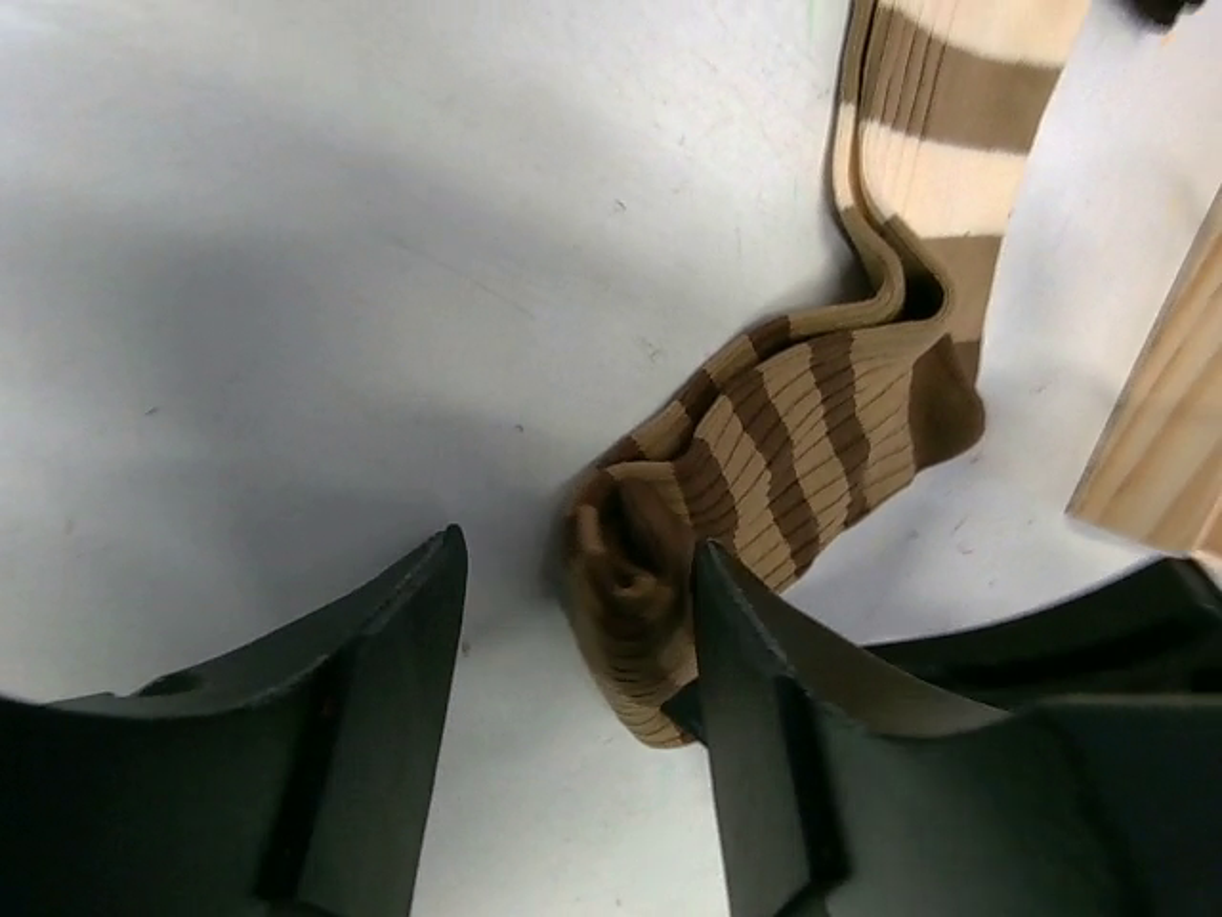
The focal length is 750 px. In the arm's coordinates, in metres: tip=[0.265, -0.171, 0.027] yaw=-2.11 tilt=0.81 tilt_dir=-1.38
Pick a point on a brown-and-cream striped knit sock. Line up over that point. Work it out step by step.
Brown-and-cream striped knit sock: pixel (825, 405)
Going straight down, the gripper lands at: (529, 519)
Offset right in the picture ≈ 0.083 m
Offset up in the picture ≈ 0.013 m
Picture right, in the arm's axes = (cos(yaw), sin(yaw)) = (cos(-2.11), sin(-2.11)) = (-0.513, -0.858)
Picture up, in the arm's axes = (-sin(yaw), cos(yaw)) = (0.858, -0.513)
Move = offset right × picture right + offset up × picture up = 0.083 × (-0.513, -0.858) + 0.013 × (0.858, -0.513) = (-0.031, -0.078) m
Goal = tip + move = (0.265, -0.171) + (-0.031, -0.078) = (0.234, -0.249) m
Distance to move = √((-0.031)² + (-0.078)²) = 0.084 m
Lined up to begin with (within 0.02 m)? 0.084 ≥ 0.02, so no
